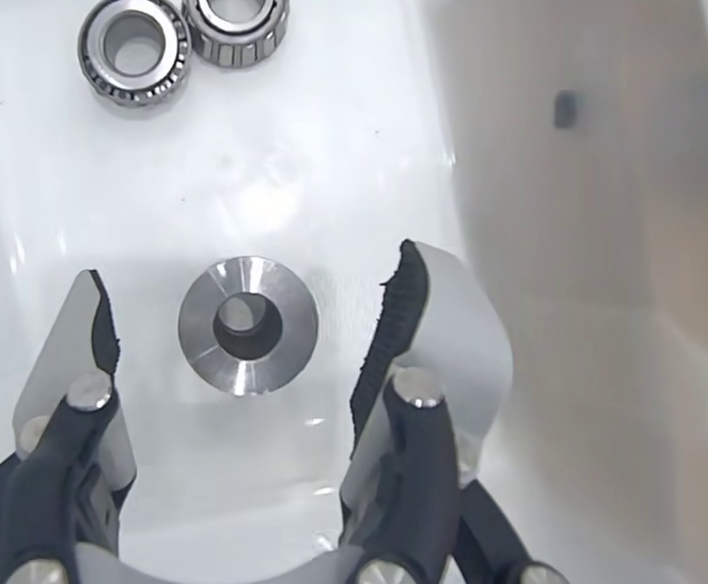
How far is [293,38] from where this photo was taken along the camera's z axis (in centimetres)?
16.6

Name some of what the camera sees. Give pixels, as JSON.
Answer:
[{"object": "steel cone-shaped bushing", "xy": [249, 340]}]

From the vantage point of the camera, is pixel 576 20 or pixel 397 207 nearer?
pixel 576 20

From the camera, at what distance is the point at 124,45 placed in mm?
140

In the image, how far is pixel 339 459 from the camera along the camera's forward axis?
186mm

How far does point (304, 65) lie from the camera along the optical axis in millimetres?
168

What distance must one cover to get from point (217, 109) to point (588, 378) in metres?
0.149

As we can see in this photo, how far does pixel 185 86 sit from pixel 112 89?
0.027m

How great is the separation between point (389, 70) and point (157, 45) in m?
0.085

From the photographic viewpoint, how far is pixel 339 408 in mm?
184

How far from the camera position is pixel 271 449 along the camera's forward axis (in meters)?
0.179

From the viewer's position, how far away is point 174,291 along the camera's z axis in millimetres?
163

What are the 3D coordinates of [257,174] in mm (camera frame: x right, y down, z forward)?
(-35, -43, 167)

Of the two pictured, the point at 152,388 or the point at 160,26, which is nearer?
the point at 160,26

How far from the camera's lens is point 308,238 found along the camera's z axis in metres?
0.174

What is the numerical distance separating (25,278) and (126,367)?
5.0 centimetres

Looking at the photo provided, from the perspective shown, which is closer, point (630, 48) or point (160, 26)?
point (630, 48)

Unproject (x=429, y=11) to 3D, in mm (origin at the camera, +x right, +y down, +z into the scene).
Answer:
(28, -103, 175)
